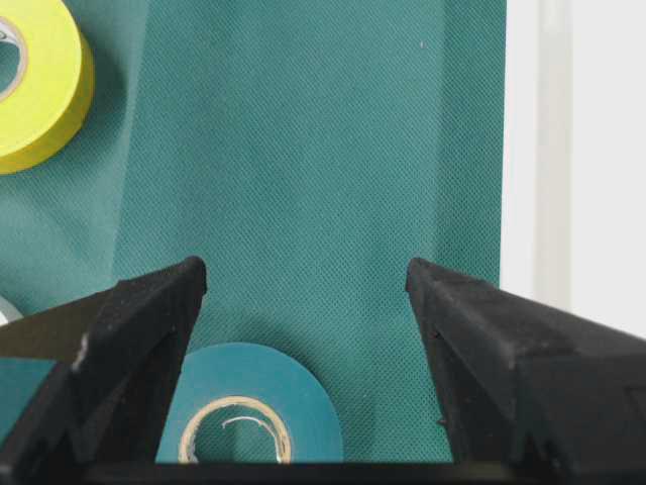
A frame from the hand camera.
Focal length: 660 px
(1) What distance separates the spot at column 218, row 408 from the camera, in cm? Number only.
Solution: 22.5
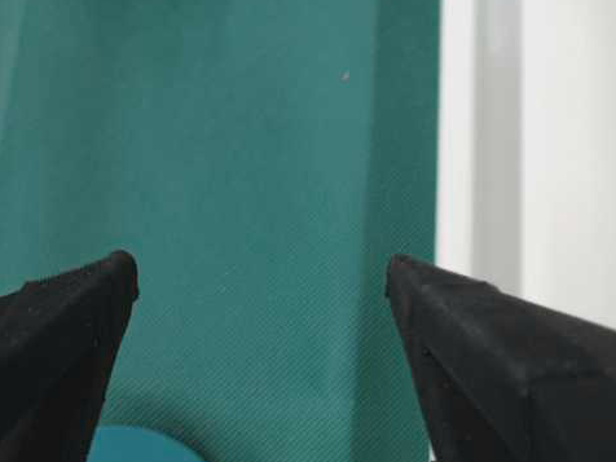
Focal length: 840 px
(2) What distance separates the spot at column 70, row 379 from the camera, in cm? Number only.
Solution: 12.6
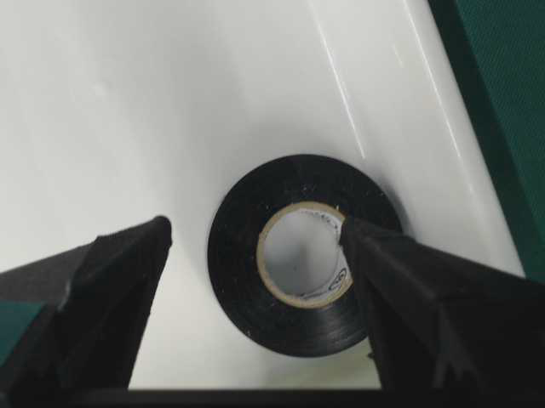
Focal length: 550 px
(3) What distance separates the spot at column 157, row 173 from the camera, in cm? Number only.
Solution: 20.5
